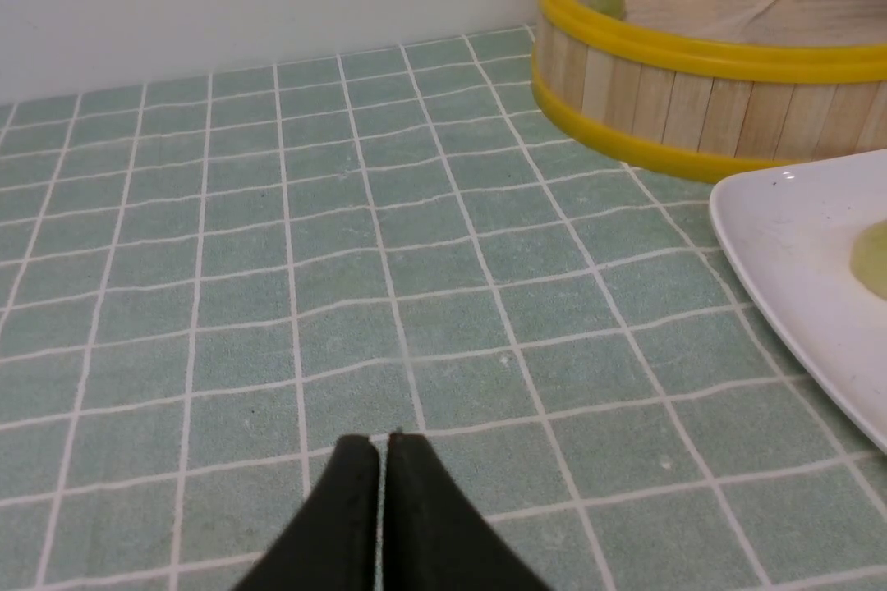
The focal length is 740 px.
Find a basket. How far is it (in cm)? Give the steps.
Location: (702, 109)
Edge pixels: (697, 180), (717, 42)
Span in the image = √((717 − 697)² + (180 − 42)²) = 139 px
Actual span ≈ 7.1 cm
Distance = focal length × actual span / span in the image = 740 × 7.1 / 139 = 37.8 cm
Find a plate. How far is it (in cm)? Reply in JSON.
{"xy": [793, 212], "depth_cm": 34.8}
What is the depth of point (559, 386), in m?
0.295
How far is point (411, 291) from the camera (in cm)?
34.5
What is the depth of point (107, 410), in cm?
30.3
